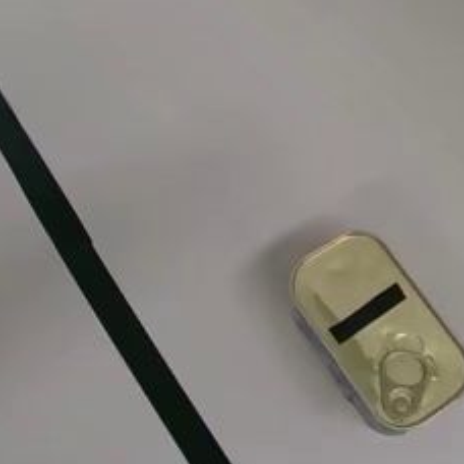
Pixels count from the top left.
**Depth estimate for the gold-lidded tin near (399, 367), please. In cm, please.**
Around 39.3 cm.

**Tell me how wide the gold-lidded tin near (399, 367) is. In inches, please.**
Around 2.3 in.

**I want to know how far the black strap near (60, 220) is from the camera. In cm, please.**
Around 46.7 cm.

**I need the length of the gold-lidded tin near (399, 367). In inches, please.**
Around 3.9 in.

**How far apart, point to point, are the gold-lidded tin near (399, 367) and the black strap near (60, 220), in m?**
Around 0.214 m.

